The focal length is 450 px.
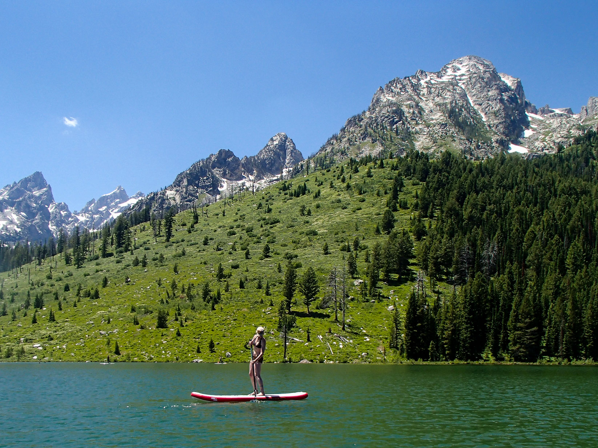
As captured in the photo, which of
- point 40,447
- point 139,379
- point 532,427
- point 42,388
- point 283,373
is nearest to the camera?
point 40,447

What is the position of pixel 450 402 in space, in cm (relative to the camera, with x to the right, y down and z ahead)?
(1212, 1437, 3582)

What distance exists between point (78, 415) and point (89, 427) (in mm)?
4782

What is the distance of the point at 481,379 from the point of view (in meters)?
56.4

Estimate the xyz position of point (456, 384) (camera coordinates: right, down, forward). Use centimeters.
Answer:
(1742, 1800, 4973)

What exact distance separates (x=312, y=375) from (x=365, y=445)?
39.6 meters

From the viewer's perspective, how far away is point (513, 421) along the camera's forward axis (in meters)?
28.2

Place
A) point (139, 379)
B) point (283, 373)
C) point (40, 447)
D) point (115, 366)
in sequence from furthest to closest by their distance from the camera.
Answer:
point (115, 366) → point (283, 373) → point (139, 379) → point (40, 447)

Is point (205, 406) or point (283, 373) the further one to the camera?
point (283, 373)

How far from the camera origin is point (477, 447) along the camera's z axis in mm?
21072

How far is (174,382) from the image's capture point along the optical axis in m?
50.4

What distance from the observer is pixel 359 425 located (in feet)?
83.5

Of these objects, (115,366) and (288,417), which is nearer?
(288,417)

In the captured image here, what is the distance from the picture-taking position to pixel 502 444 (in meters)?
21.9

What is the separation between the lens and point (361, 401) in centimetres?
3481

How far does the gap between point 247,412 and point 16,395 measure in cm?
2480

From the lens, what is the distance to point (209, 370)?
69809 millimetres

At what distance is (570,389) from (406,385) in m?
16.8

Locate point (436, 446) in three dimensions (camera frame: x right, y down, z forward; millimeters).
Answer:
(6408, 10484, 20941)

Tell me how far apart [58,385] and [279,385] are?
2360cm

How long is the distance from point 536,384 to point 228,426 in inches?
1650

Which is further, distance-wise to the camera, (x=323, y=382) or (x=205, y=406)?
(x=323, y=382)

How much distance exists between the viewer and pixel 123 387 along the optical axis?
146 feet
